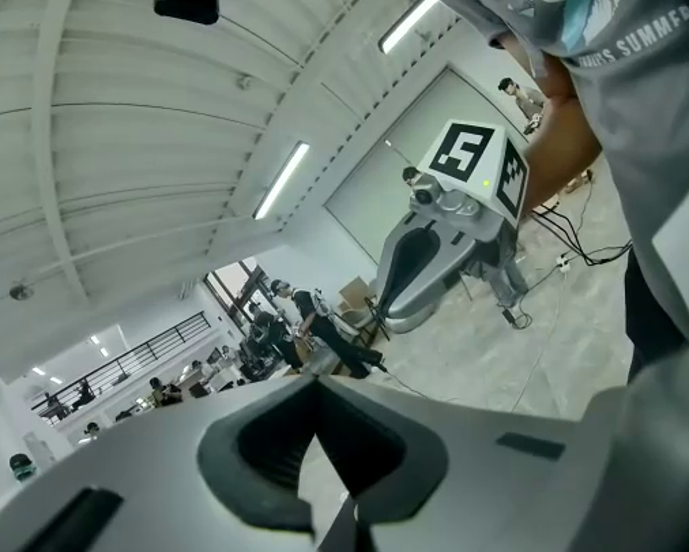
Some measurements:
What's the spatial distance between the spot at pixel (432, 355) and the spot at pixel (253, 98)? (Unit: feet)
Approx. 9.6 feet.
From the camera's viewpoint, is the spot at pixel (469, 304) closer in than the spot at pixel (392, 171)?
Yep.
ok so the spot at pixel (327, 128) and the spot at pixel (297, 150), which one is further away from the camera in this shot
The spot at pixel (327, 128).
